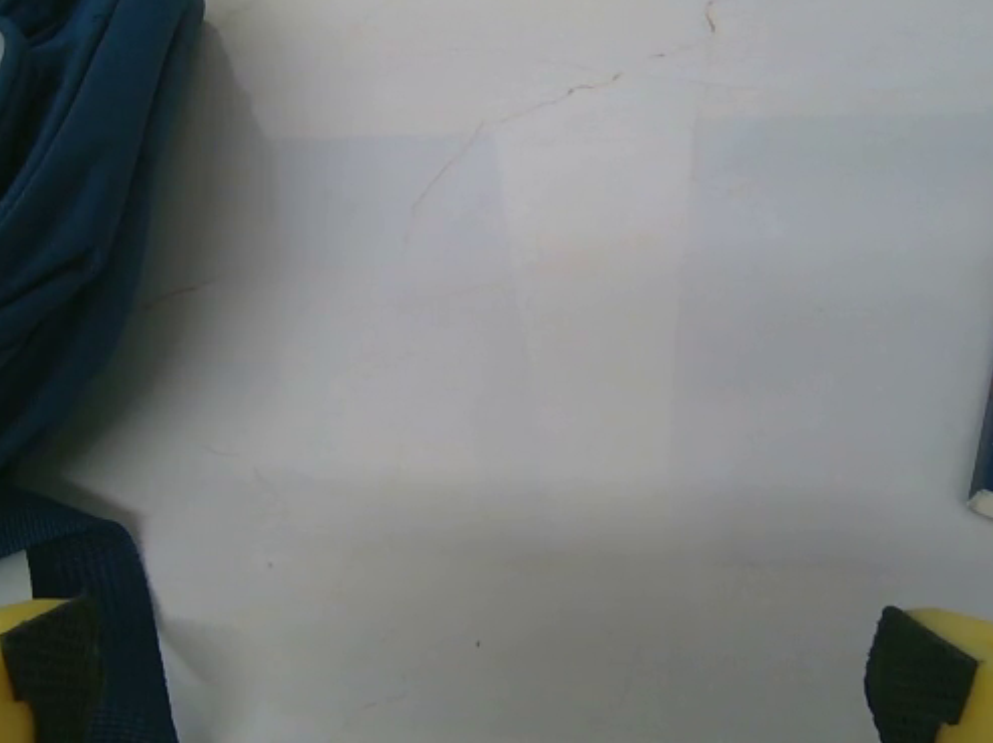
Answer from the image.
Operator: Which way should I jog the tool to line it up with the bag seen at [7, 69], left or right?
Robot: Left
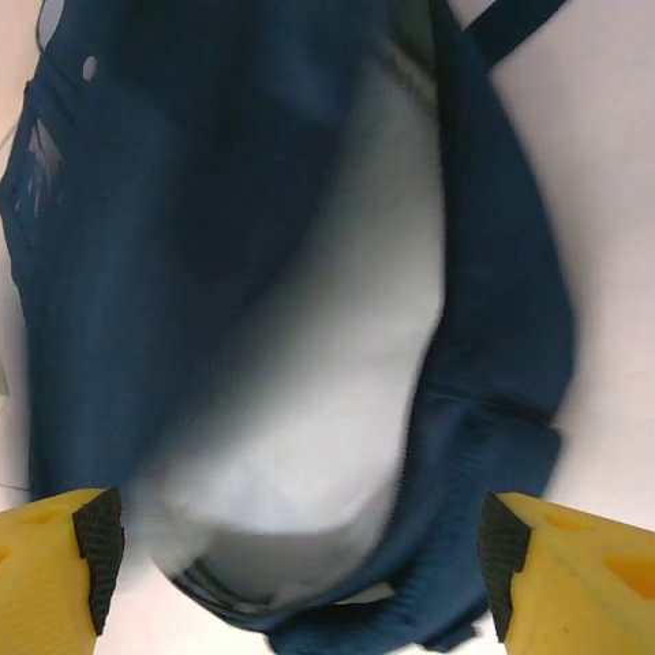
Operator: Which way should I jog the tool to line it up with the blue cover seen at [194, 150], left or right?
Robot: Left
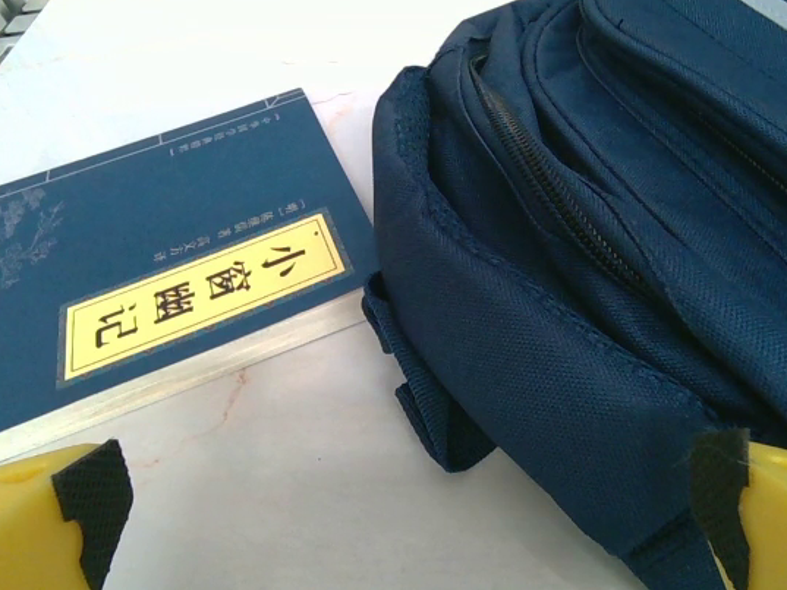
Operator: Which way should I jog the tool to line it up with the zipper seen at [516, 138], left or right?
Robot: Right
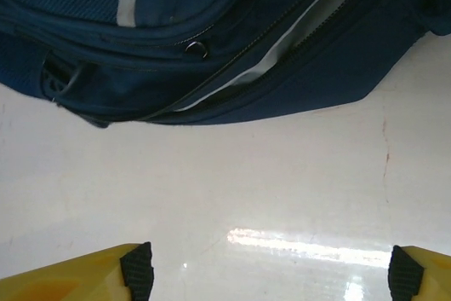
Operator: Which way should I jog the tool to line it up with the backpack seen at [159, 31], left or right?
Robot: Left
